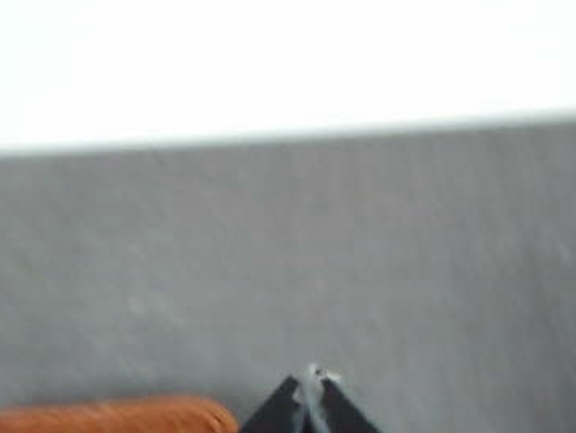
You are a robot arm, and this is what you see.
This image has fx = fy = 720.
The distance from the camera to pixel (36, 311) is 58.6 cm.
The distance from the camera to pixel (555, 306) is 56.3 cm.
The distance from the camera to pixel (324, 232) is 63.1 cm.
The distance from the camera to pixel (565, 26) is 62.4 cm.
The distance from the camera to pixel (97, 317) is 57.8 cm.
